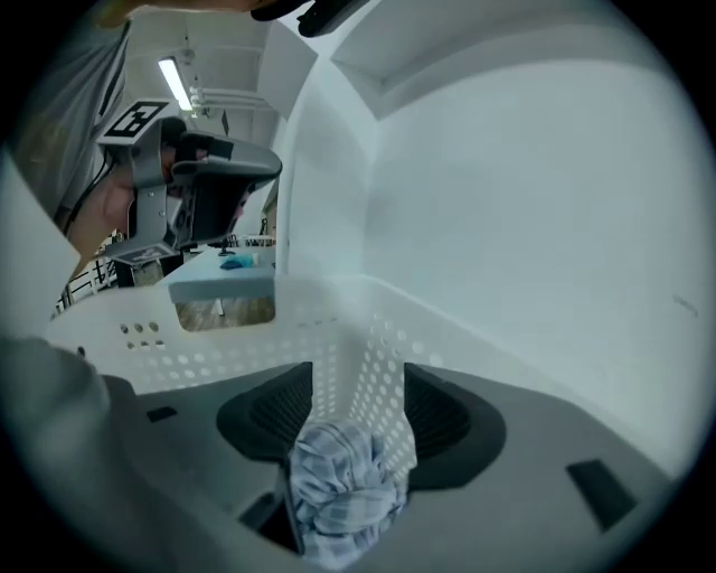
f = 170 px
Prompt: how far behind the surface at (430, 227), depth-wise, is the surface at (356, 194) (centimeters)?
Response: 7.8 centimeters.

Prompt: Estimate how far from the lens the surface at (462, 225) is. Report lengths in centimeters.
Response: 20.6 centimeters.

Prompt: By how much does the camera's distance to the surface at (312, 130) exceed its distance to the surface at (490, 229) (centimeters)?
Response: 6.8 centimeters.

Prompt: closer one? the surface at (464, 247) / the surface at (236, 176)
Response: The surface at (236, 176).

